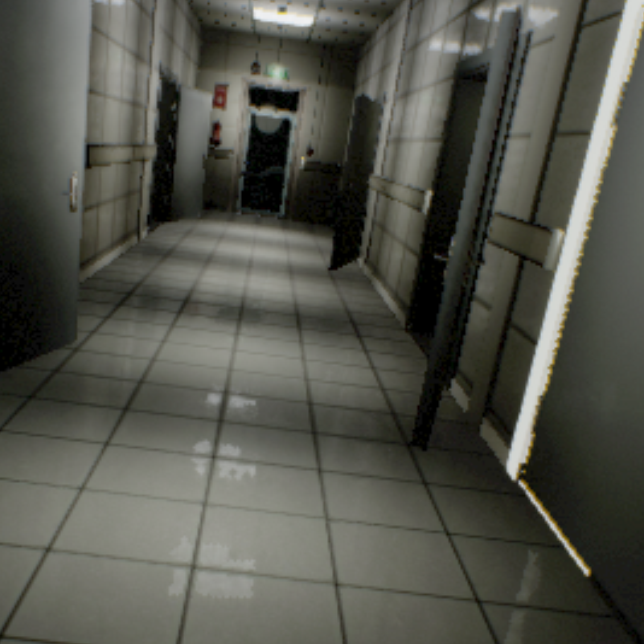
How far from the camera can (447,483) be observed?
3659 millimetres

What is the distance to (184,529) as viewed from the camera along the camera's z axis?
2.80 m

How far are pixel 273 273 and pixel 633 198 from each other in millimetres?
6224

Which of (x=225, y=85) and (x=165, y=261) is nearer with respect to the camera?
(x=165, y=261)

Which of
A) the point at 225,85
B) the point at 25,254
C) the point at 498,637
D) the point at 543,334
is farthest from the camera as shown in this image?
the point at 225,85

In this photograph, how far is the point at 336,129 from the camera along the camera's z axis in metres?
16.0

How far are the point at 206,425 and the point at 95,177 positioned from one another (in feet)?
13.5

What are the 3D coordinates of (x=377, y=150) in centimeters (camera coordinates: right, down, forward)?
(69, -222, 1092)

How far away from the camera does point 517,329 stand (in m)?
4.22

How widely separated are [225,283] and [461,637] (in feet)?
19.7

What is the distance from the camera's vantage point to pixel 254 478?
3.36 meters

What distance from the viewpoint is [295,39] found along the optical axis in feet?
50.5

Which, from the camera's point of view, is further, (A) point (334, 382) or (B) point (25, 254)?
(A) point (334, 382)

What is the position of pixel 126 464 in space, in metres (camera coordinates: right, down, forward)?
(-0.87, 0.64, 3.29)

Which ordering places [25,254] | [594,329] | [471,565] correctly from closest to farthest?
[471,565] → [594,329] → [25,254]

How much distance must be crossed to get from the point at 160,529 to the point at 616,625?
1.65 metres

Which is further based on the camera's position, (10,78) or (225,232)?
(225,232)

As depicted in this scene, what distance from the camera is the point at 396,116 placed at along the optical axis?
962cm

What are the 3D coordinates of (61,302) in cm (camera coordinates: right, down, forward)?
(-162, -10, 469)

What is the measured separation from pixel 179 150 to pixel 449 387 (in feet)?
27.8

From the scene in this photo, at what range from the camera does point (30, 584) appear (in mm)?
2279

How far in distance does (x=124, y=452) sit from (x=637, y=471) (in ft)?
6.93

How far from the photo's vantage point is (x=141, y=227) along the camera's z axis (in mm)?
10139
